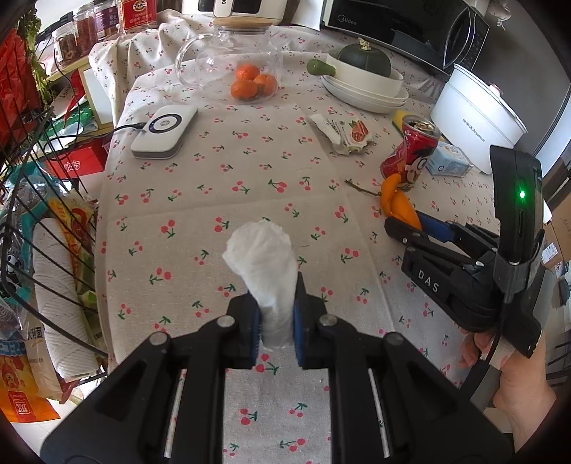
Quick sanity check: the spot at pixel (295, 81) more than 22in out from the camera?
no

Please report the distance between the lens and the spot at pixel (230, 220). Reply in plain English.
Approximately 7.1in.

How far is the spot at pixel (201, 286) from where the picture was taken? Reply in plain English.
5.8in or so.

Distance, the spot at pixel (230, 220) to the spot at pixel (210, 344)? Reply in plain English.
About 5.0in, straight-line.

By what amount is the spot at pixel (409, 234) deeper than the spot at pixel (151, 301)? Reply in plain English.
Depth difference is 1.1in.

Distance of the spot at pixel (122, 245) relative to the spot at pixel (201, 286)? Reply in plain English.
3.1in or so.

